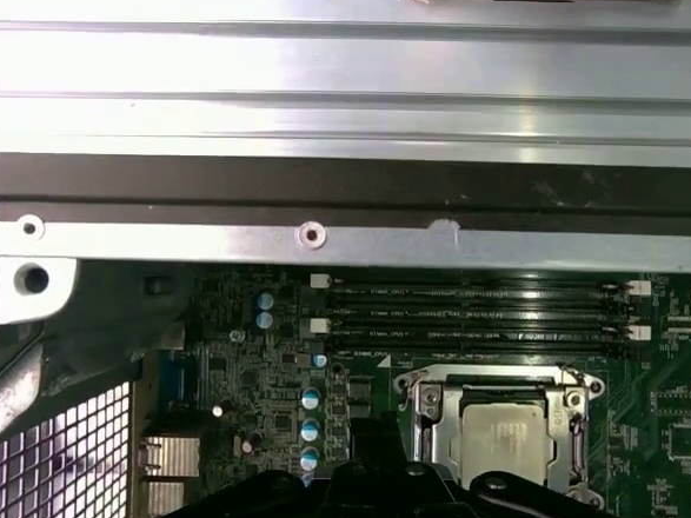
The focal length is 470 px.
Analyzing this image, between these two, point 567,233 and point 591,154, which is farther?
point 591,154

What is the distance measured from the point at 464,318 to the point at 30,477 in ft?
0.585

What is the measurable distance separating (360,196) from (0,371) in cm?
8.3

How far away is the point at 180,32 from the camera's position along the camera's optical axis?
0.257 metres

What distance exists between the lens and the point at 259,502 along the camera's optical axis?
0.095m

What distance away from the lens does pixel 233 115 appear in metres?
0.260

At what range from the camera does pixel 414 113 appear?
0.848 feet

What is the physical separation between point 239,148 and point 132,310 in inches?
5.77

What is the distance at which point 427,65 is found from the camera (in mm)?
256

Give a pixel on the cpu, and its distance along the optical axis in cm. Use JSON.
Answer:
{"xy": [505, 439], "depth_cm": 21.8}

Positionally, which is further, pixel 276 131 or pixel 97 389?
pixel 276 131

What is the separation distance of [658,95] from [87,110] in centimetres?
31.9

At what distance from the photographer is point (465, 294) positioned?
8.95 inches

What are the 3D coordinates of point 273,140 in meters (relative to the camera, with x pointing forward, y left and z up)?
(0.261, 0.040, 0.066)

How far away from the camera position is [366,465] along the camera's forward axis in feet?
0.376

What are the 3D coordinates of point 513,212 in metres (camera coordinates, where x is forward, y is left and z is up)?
(0.080, -0.029, 0.008)

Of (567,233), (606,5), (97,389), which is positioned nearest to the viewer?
(567,233)

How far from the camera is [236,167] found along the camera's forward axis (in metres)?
0.080
